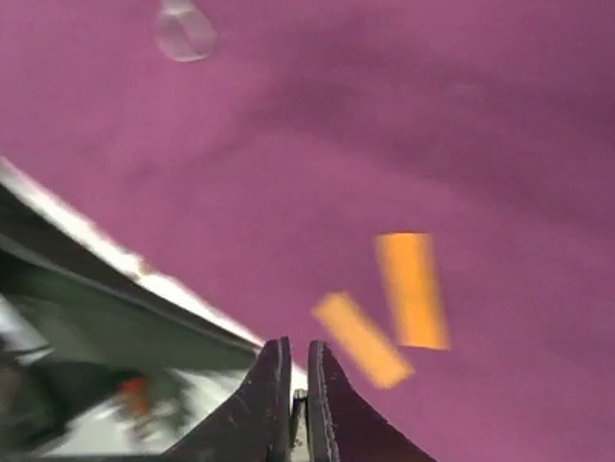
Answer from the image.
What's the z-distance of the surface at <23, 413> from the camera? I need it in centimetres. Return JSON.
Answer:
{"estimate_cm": 44.9}
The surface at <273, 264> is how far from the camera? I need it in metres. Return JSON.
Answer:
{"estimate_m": 0.349}
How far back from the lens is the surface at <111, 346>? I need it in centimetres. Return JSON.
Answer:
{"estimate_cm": 18.2}
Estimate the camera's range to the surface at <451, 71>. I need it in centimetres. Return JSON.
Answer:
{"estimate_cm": 23.5}
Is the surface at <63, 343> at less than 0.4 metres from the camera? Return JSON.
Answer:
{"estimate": true}
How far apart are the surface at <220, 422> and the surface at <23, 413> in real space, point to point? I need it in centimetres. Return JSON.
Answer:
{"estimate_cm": 42.7}
